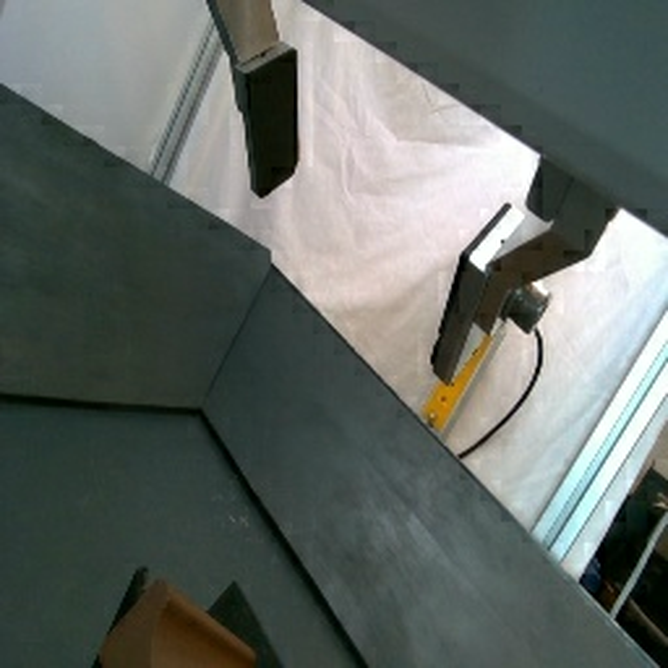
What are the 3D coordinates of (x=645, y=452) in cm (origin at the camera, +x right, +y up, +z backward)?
(38.3, -10.4, -48.5)

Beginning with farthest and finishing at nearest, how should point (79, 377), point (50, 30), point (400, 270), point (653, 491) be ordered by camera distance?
1. point (653, 491)
2. point (50, 30)
3. point (400, 270)
4. point (79, 377)

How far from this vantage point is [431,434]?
0.51 m

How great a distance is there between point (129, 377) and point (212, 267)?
0.550 ft

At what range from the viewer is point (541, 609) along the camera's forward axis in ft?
1.32

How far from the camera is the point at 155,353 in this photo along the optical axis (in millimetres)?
464

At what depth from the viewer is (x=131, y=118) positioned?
88.7 cm

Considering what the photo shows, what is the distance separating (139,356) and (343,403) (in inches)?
9.61

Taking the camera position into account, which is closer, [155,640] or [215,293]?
[155,640]

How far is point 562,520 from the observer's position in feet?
1.58

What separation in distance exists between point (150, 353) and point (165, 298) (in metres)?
0.06

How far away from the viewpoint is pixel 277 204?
2.536ft

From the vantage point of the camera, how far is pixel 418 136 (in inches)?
27.46

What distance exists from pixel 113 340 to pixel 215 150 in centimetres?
55.5

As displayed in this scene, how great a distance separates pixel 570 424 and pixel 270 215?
0.56 metres

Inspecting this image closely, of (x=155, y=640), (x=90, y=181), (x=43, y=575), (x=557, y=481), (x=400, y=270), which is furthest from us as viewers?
(x=400, y=270)

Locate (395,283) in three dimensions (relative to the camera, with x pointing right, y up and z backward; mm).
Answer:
(108, 63, -641)

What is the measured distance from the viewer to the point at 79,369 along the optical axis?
39.0 cm

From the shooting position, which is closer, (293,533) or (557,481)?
(293,533)

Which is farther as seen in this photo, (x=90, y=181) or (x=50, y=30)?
(x=50, y=30)

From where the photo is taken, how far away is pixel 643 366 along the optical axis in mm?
466

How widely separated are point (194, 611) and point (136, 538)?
176 mm

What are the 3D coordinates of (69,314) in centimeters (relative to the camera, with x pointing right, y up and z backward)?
(-24.5, 1.6, -38.6)
